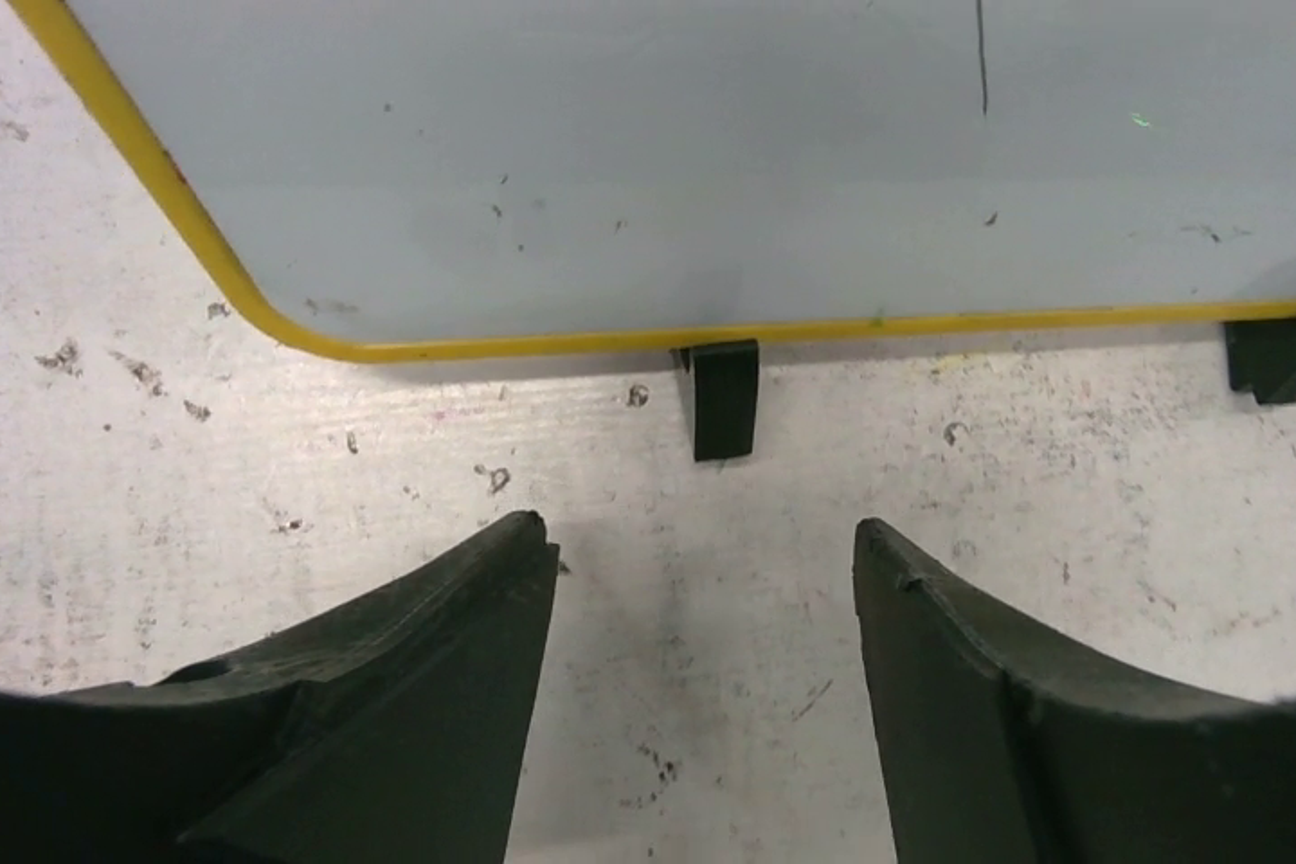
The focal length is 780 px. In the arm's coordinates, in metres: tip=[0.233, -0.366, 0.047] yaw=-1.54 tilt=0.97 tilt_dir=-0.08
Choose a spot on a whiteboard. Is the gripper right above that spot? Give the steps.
Whiteboard: pixel (492, 170)
Where the gripper would land: (681, 524)
Error right in the picture ≈ -0.035 m
Error up in the picture ≈ 0.055 m
Picture right, in the arm's axes = (cos(yaw), sin(yaw)) = (cos(-1.54), sin(-1.54)) = (0.031, -1.000)
Picture up, in the arm's axes = (-sin(yaw), cos(yaw)) = (1.000, 0.031)
Move = error right × picture right + error up × picture up = -0.035 × (0.031, -1.000) + 0.055 × (1.000, 0.031) = (0.054, 0.037) m
Target = tip + move = (0.233, -0.366) + (0.054, 0.037) = (0.287, -0.329) m
Distance to move = √(0.054² + 0.037²) = 0.065 m
Lined up (within 0.02 m)? 0.065 ≥ 0.02, so no
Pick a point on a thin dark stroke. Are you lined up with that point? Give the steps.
Thin dark stroke: pixel (980, 63)
Where the gripper would land: (681, 524)
Error right in the picture ≈ 0.033 m
Error up in the picture ≈ 0.067 m
Picture right, in the arm's axes = (cos(yaw), sin(yaw)) = (cos(-1.54), sin(-1.54)) = (0.031, -1.000)
Picture up, in the arm's axes = (-sin(yaw), cos(yaw)) = (1.000, 0.031)
Move = error right × picture right + error up × picture up = 0.033 × (0.031, -1.000) + 0.067 × (1.000, 0.031) = (0.068, -0.031) m
Target = tip + move = (0.233, -0.366) + (0.068, -0.031) = (0.301, -0.397) m
Distance to move = √(0.068² + (-0.031)²) = 0.075 m
Lined up (within 0.02 m)? 0.075 ≥ 0.02, so no
